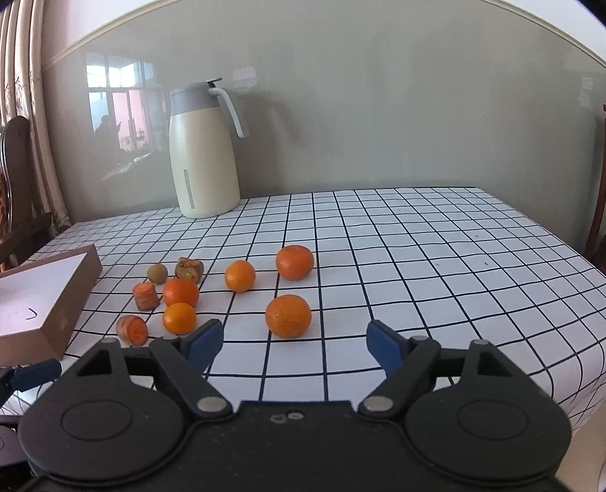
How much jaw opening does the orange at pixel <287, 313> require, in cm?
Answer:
about 3.9cm
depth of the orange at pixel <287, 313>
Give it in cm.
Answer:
about 23.2cm
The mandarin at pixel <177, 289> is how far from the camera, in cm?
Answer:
about 27.3cm
